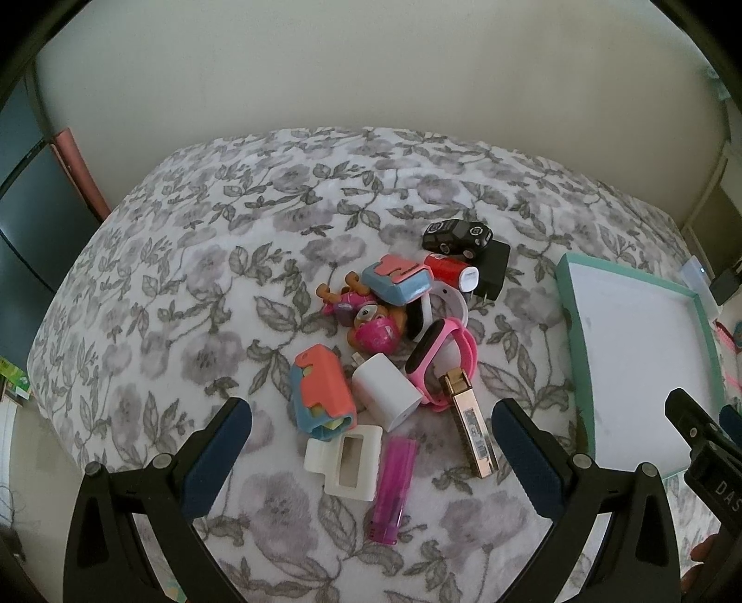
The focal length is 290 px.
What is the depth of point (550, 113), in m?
0.337
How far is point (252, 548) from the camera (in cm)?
15.4
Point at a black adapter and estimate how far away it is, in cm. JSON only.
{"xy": [493, 269], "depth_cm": 23.8}
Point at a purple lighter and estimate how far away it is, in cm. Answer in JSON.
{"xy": [393, 490], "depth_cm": 17.1}
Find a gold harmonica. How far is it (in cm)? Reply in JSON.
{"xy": [471, 425], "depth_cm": 17.4}
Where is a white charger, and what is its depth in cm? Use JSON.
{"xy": [387, 390], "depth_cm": 17.7}
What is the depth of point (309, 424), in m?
0.172
